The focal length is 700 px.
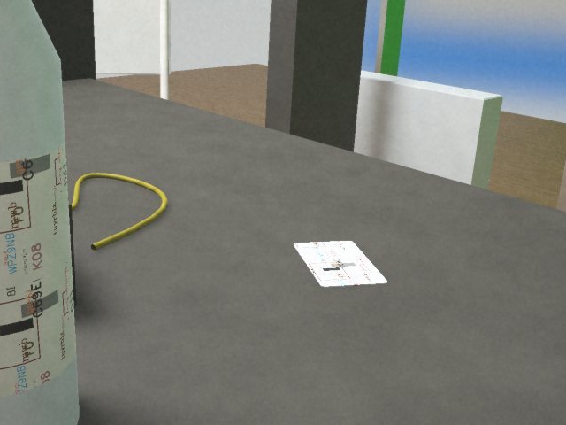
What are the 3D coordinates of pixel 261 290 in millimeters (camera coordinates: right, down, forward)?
(-16, 58, 523)

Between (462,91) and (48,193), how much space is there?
2062mm

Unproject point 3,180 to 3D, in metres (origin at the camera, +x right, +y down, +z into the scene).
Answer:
(-0.115, -0.013, 0.285)

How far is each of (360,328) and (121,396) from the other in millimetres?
169

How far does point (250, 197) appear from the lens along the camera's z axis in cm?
72.6

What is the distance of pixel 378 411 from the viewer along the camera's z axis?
0.392 meters

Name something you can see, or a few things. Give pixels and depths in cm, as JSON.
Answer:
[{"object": "card", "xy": [339, 264], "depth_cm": 57.5}]

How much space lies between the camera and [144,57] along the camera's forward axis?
7.577 ft

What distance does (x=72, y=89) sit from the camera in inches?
48.28

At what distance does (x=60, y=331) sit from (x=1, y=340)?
31 mm

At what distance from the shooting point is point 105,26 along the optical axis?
2251 millimetres

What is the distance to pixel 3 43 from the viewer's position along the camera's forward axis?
0.274 m

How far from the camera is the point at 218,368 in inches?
16.59

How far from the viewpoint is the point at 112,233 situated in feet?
2.010

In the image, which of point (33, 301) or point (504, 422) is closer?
point (33, 301)

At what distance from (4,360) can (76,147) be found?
1.952 ft
